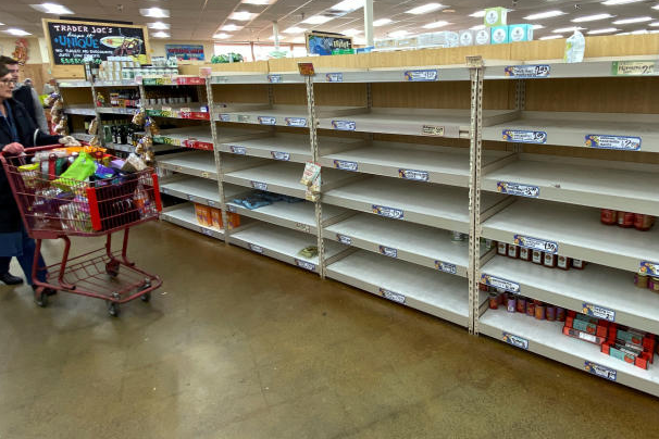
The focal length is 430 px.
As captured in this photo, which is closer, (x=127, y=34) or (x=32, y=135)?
(x=32, y=135)

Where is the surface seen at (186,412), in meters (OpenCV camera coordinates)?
(-0.67, 0.95, 2.31)

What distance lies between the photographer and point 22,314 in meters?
3.51

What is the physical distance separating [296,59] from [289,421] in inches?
109

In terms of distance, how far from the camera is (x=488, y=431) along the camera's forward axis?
1.89 meters

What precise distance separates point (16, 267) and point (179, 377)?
2.75 meters

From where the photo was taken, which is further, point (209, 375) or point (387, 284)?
point (387, 284)

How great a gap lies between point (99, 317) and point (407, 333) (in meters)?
2.18

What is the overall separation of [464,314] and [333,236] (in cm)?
118

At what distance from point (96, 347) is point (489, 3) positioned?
1016 cm

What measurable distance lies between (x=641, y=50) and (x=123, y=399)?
9.98 ft

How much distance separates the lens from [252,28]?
14.0 m

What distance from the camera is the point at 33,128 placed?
374cm

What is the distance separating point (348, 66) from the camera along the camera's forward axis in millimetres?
2928

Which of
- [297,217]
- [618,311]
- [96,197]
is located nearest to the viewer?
[618,311]

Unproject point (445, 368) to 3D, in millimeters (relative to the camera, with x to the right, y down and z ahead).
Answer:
(661, 827, 2336)

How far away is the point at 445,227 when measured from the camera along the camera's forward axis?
96.0 inches

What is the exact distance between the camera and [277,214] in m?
3.83

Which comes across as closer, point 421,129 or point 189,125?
point 421,129

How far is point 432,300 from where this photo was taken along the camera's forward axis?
2.76 metres

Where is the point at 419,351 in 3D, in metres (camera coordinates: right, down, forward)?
(0.55, 0.78, 2.52)

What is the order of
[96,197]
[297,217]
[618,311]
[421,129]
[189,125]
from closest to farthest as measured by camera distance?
[618,311] → [421,129] → [96,197] → [297,217] → [189,125]

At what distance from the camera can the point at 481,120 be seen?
215 cm
